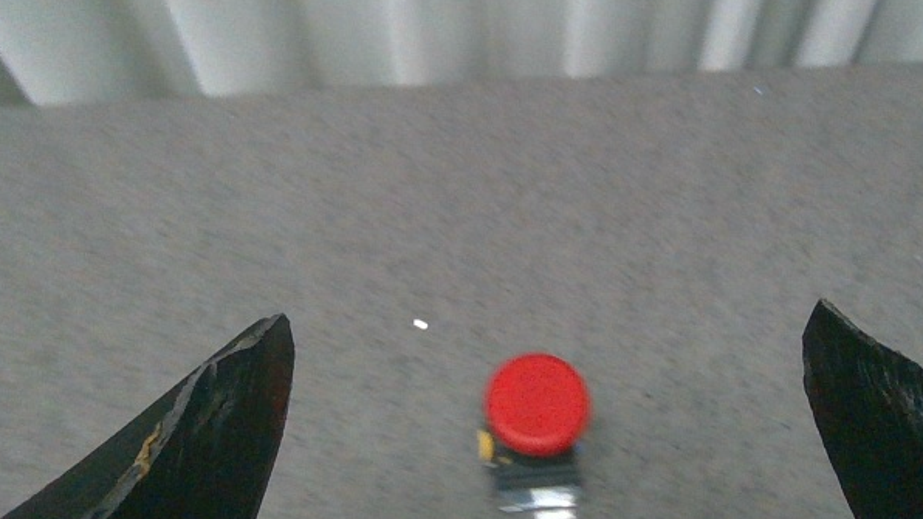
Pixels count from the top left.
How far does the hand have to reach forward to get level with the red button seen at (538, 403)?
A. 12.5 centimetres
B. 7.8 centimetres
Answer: B.
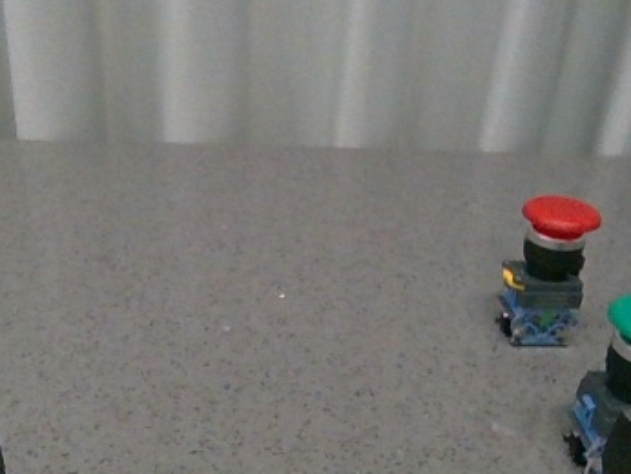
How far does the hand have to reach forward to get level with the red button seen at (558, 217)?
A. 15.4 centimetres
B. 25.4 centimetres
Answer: B.
